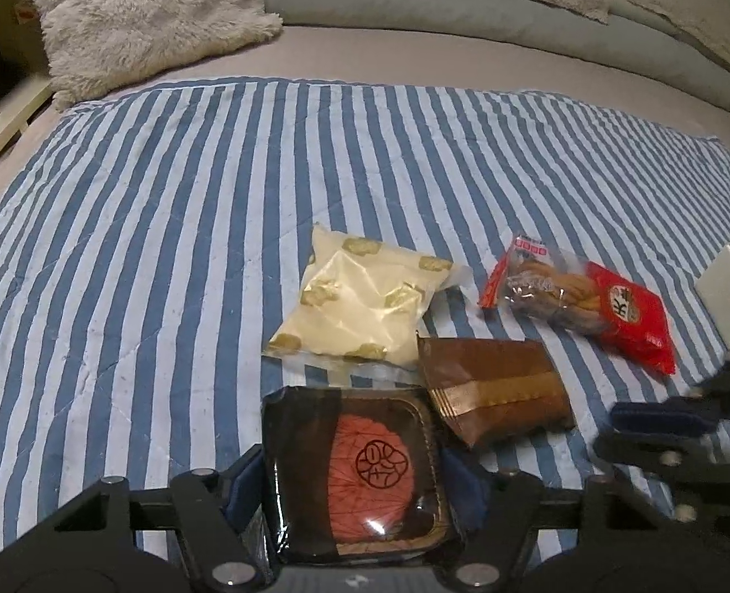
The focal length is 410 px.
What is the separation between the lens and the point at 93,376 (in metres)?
0.17

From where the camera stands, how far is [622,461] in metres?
0.16

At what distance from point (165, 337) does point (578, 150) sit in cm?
40.3

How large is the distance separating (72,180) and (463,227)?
0.30 meters

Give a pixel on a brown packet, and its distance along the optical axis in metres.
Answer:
(495, 390), 0.169 metres

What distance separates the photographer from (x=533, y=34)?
64.8 cm

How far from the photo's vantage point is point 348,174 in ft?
0.99

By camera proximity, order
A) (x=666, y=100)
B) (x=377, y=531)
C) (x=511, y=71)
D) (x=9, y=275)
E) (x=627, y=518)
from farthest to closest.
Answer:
(x=666, y=100)
(x=511, y=71)
(x=9, y=275)
(x=377, y=531)
(x=627, y=518)

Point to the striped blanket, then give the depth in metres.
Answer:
(135, 242), 0.231 metres

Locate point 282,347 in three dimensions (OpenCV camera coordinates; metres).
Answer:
(-0.040, 0.024, 0.194)

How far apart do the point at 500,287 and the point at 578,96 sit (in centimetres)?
47.5

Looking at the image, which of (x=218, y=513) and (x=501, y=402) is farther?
(x=501, y=402)

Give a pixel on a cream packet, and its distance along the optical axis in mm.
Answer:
(356, 302), 196 mm

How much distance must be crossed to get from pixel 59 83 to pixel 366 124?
0.41m

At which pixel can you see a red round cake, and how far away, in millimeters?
(362, 468), 126 millimeters

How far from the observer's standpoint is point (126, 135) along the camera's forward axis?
29.5 centimetres

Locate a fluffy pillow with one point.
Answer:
(135, 14)

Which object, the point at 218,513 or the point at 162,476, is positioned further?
the point at 162,476

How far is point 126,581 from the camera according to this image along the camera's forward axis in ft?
0.15

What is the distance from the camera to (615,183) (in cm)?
33.8

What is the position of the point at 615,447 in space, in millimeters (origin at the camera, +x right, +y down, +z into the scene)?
(121, 67, 160)

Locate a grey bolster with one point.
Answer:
(467, 4)

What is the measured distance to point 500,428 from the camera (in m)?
0.16
